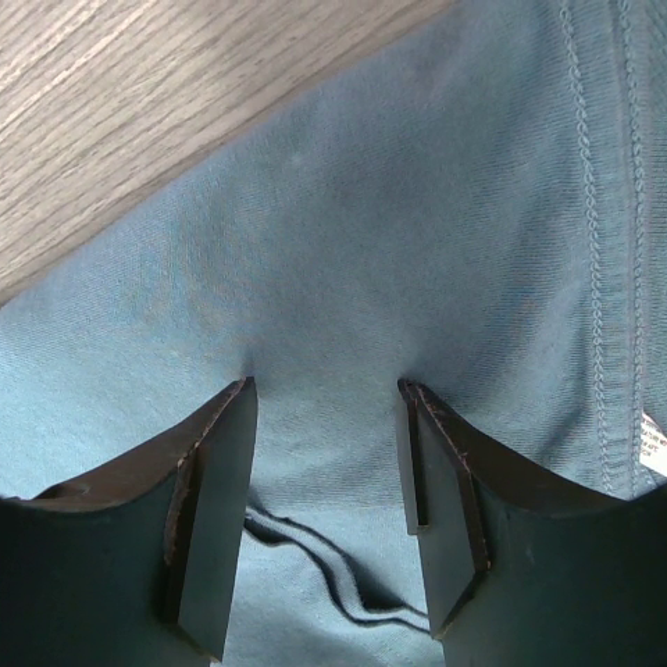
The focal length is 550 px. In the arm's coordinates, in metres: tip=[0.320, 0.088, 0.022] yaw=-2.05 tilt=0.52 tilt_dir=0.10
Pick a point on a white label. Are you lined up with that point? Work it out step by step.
White label: pixel (660, 455)
Spot straight below the gripper: (333, 387)
Offset right in the picture ≈ 0.086 m
Offset up in the picture ≈ -0.006 m
Picture right, in the arm's axes = (cos(yaw), sin(yaw)) = (cos(-2.05), sin(-2.05)) = (-0.461, -0.887)
Picture up, in the arm's axes = (-sin(yaw), cos(yaw)) = (0.887, -0.461)
Move = offset right · picture right + offset up · picture up = 0.086 · (-0.461, -0.887) + (-0.006) · (0.887, -0.461) = (-0.045, -0.074) m
New position = tip + move = (0.320, 0.088) + (-0.045, -0.074) = (0.275, 0.014) m
Distance to move = √((-0.045)² + (-0.074)²) = 0.087 m
Lined up (within 0.02 m)? 0.087 ≥ 0.02, so no
